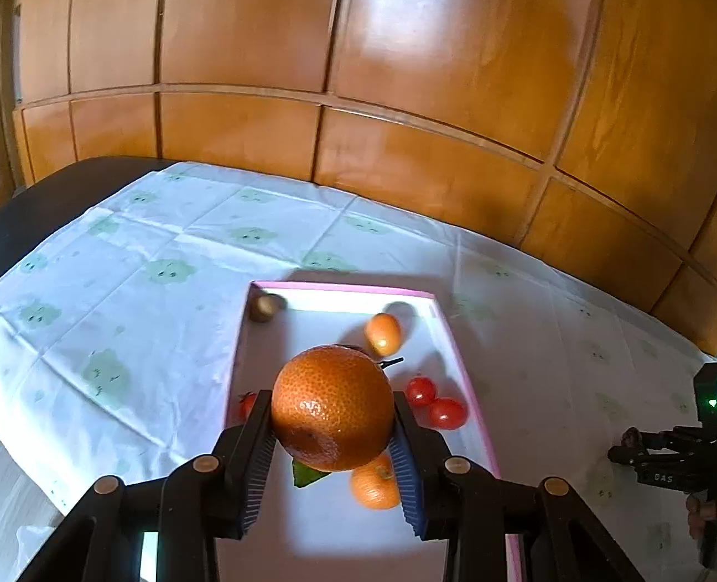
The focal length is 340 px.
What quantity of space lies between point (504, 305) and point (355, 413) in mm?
373

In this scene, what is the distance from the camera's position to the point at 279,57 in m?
0.466

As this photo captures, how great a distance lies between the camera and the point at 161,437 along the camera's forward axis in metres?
0.201

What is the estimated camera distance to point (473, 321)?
1.226ft

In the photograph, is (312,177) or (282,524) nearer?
(282,524)

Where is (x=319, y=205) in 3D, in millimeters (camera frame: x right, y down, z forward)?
(-59, -132, 510)

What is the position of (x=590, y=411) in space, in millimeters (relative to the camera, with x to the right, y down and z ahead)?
(270, 132, 306)

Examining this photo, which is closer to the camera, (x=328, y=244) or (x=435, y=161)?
(x=328, y=244)

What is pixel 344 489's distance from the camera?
0.204m

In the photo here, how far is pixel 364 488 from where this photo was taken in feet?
0.595

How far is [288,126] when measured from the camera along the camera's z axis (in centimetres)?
54.4

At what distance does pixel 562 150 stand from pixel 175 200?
24.52 inches

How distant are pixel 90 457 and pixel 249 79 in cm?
60.2

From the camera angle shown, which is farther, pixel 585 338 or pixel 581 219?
pixel 581 219

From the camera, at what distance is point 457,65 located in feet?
1.368

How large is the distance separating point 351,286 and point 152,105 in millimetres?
626

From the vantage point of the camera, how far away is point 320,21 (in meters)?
0.417
